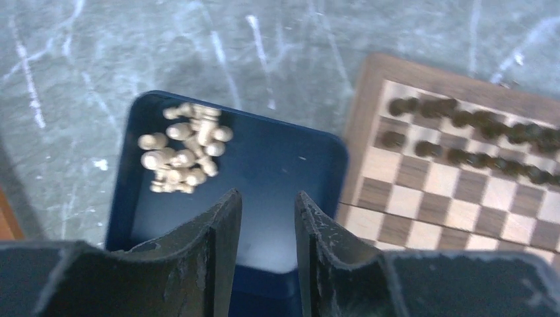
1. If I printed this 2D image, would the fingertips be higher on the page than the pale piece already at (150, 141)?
No.
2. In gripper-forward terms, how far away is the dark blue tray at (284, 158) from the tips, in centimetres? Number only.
10.2
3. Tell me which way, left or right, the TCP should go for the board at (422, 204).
right
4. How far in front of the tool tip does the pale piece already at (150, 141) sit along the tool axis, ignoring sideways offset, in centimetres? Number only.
9.0
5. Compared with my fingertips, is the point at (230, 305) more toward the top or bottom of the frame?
Bottom.
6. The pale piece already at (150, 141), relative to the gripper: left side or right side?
left
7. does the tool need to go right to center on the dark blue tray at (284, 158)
Yes.
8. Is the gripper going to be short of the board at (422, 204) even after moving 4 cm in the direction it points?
Yes.
